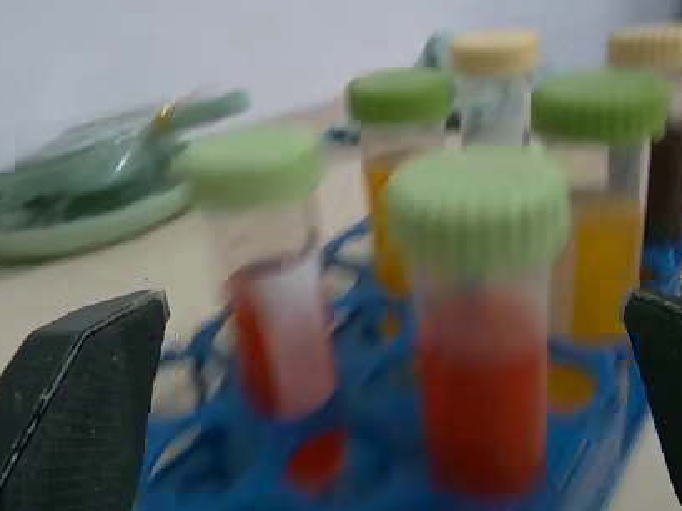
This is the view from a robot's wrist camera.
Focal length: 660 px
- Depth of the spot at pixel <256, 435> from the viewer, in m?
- About 0.180 m
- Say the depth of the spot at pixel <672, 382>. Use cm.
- About 8.8 cm
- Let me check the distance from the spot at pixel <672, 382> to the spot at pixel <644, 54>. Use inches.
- About 6.6 in
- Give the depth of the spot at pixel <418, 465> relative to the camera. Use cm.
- About 15.7 cm
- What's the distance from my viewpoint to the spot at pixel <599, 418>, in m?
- About 0.164 m
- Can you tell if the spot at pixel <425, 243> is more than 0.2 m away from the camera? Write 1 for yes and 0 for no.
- 0
